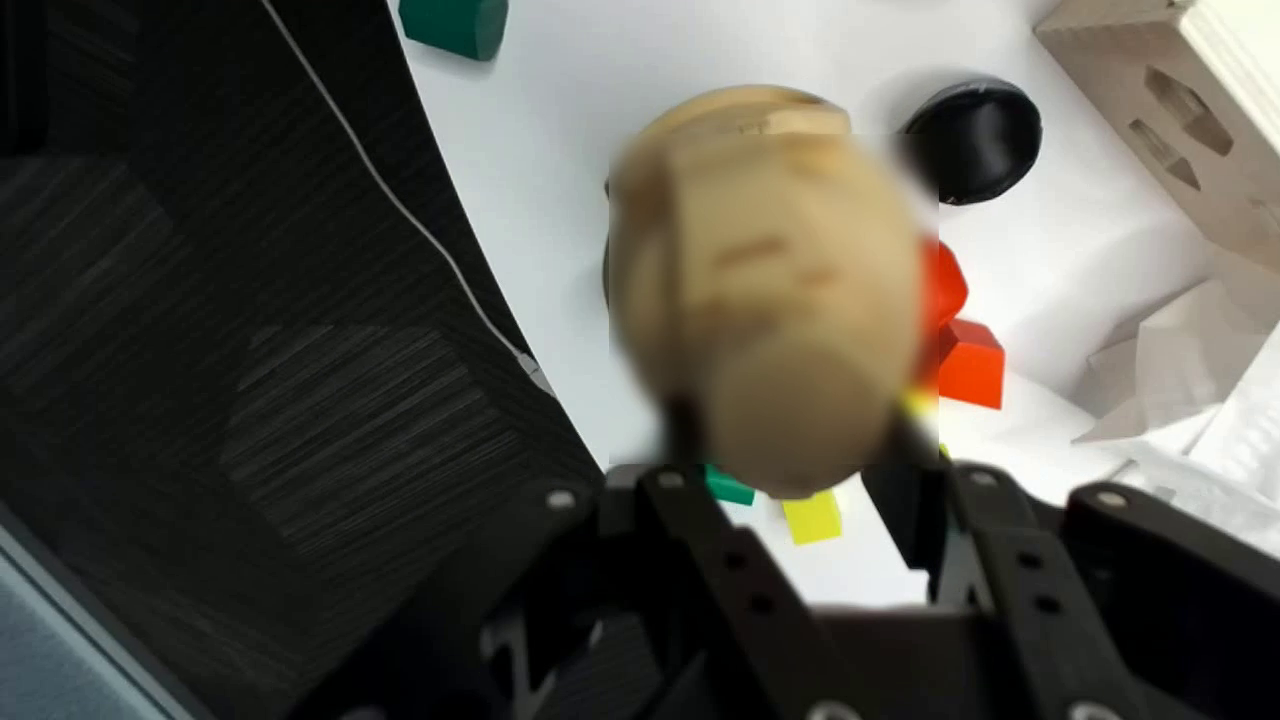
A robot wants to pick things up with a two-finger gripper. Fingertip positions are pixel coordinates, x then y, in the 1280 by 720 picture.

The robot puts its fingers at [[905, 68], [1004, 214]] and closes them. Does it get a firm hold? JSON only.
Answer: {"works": true}

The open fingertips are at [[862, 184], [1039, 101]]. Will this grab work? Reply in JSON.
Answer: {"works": false, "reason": "blocked"}

